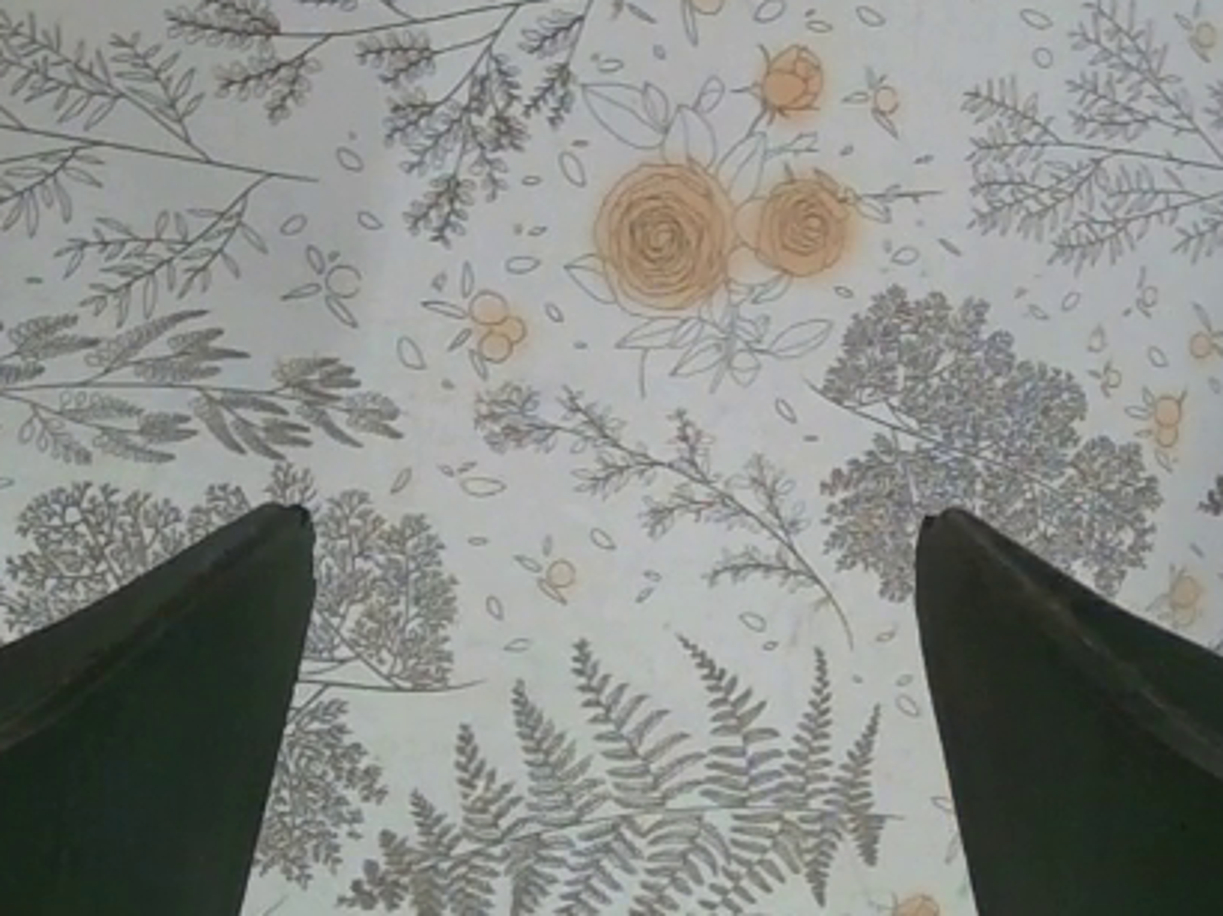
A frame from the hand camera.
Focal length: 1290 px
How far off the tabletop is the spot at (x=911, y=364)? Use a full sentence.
Relative to the tabletop, the height of the spot at (x=911, y=364) is 0.0 in.

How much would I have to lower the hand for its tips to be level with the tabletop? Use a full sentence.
The fingertips are 7.1 in off the tabletop.

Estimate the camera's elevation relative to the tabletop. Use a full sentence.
The lens's height over the tabletop is 12.6 in.

